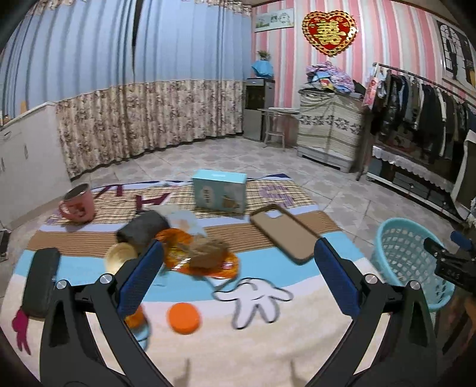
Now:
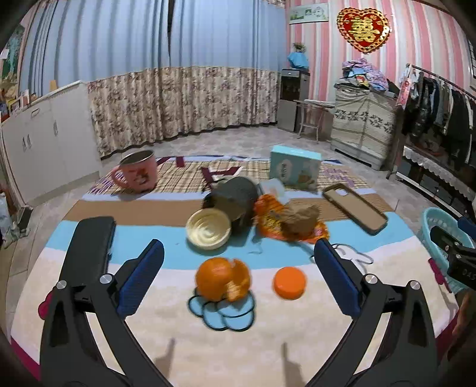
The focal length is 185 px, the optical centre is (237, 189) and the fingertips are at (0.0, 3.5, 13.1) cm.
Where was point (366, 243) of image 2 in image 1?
[289, 274]
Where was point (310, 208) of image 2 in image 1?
[208, 244]
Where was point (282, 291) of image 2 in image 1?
[173, 326]
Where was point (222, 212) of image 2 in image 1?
[131, 246]
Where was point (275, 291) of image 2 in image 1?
[169, 325]
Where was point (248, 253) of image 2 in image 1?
[154, 285]
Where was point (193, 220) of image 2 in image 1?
[110, 253]
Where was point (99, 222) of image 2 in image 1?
[47, 253]
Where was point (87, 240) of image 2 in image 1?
[38, 268]
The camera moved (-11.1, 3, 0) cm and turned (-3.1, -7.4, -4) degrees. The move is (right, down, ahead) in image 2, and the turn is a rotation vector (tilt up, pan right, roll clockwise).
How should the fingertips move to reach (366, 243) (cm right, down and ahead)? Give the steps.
Same point in image 1: (289, 274)
Lens distortion: too large to triangulate
Estimated depth: about 23.6 cm
Right of the camera: about 20.8 cm
Down from the camera: about 8.7 cm
From the fingertips = (right, down, depth) - fingertips = (20.8, 8.7, 23.6) - (0.0, 3.5, 13.1) = (20.8, 5.2, 10.5) cm
Would closing now pinch that exact spot? no
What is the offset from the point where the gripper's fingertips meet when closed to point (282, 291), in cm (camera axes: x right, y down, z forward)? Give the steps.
Same point in image 1: (173, 326)
Lens distortion: too large to triangulate
Estimated depth: about 17.3 cm
Right of the camera: about 4.8 cm
Down from the camera: about 11.0 cm
From the fingertips = (right, down, depth) - fingertips = (4.8, 11.0, 17.3) - (0.0, 3.5, 13.1) = (4.8, 7.5, 4.2) cm
Would closing now pinch that exact spot? no
